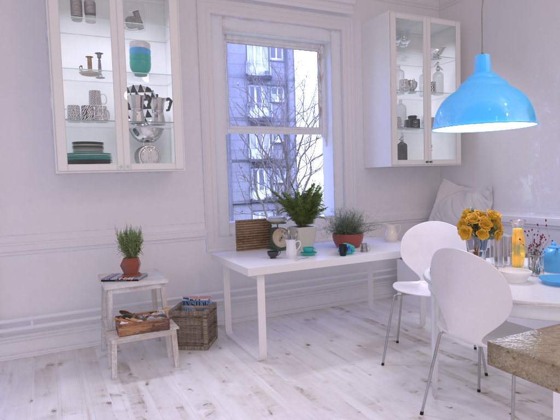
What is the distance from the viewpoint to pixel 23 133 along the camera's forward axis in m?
3.29

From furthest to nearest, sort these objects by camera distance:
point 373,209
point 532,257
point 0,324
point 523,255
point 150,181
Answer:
point 373,209 → point 150,181 → point 0,324 → point 523,255 → point 532,257

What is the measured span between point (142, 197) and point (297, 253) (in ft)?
4.08

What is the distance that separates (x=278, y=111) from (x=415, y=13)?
1.73 m

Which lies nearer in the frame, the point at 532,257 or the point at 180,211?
the point at 532,257

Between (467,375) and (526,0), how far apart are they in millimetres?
3073

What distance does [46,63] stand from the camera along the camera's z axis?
10.9 feet

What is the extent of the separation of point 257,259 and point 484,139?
2.52 m

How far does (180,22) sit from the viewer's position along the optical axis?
12.2 feet

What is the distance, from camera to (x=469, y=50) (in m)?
4.52

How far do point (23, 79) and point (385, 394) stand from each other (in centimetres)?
303

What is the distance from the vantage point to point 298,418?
92.5 inches

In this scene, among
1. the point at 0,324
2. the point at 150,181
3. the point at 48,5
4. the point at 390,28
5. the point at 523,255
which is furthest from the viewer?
the point at 390,28

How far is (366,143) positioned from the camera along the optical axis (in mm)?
4466

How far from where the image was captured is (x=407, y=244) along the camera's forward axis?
327cm

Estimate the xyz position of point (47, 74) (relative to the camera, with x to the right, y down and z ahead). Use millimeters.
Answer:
(-1601, -931, 3336)

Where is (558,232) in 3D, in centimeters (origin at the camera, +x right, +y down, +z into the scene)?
(220, 18, 384)

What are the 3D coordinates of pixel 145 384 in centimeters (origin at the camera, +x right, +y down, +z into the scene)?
(-77, 100, 279)

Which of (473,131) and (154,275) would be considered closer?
(473,131)

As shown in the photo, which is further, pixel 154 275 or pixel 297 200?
pixel 297 200

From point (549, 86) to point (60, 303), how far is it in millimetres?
4054

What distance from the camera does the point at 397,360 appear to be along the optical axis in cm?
304

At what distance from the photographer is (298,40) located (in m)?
4.26
